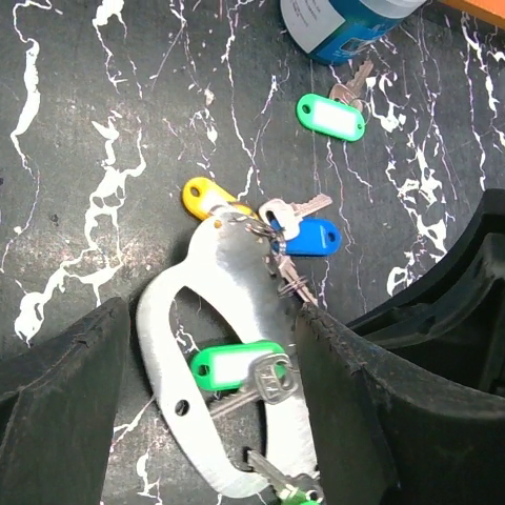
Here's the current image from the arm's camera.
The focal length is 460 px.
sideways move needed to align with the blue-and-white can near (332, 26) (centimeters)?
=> 7 cm to the right.
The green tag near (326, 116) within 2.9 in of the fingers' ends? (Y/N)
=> N.
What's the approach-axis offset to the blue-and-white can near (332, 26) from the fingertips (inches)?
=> 7 in.
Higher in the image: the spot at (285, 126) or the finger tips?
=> The spot at (285, 126).
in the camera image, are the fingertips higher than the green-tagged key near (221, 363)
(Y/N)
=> Y.
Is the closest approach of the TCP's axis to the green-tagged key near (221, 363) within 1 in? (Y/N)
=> N.
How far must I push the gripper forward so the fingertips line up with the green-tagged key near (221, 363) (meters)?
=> 0.02 m.
